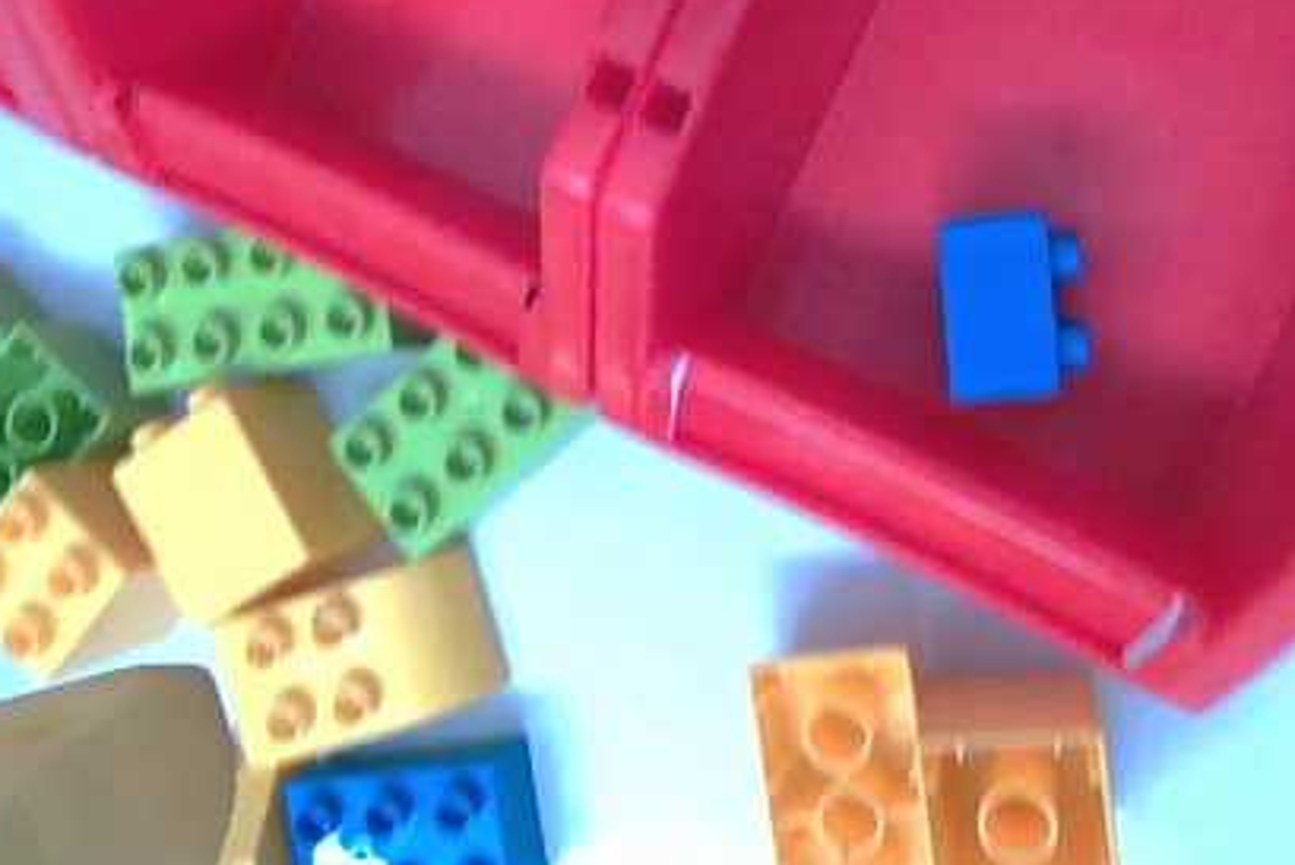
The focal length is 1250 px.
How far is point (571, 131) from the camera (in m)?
0.188
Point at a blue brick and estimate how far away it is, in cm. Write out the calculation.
Pixel: (410, 841)
Opposite edges: (298, 858), (540, 828)
Apparent size = sqrt((540 - 298)^2 + (858 - 828)^2) = 244 px
True size: about 5.0 cm
Distance from the camera = focal length * true size / apparent size = 1250 * 5.0 / 244 = 25.6 cm
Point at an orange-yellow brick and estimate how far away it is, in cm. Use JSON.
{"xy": [58, 571], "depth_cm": 24.9}
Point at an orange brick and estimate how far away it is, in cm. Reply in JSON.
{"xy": [846, 796], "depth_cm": 23.4}
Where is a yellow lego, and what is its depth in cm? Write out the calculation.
Pixel: (242, 502)
Opposite edges: (194, 395), (289, 584)
Apparent size = sqrt((289 - 194)^2 + (584 - 395)^2) = 212 px
True size: about 4.5 cm
Distance from the camera = focal length * true size / apparent size = 1250 * 4.5 / 212 = 26.5 cm
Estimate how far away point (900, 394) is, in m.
0.249
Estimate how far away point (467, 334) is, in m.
0.237
